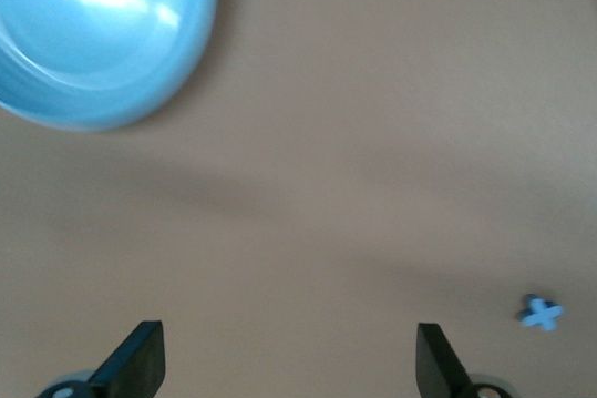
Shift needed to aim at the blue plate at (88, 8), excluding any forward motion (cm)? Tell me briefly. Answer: Jog 14.6 centimeters to the left and 17.0 centimeters up.
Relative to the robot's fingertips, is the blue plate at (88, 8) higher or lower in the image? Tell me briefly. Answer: In the image, the blue plate at (88, 8) appears higher than the robot's fingertips.
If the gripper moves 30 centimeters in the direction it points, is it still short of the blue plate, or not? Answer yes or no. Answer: no
